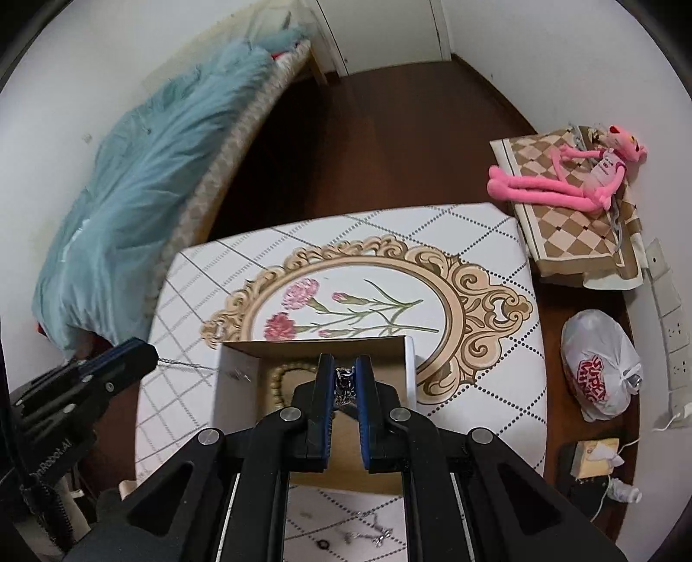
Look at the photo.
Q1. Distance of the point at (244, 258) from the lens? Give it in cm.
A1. 37.7 centimeters.

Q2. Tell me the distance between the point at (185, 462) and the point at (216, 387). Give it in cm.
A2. 18.9 centimeters.

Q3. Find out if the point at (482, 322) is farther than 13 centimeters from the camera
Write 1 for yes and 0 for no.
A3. 1

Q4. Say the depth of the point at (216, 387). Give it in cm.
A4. 22.1 centimeters.

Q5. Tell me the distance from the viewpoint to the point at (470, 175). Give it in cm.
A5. 87.8 centimeters.

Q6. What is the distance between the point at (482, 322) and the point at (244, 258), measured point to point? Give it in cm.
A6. 32.7 centimeters.

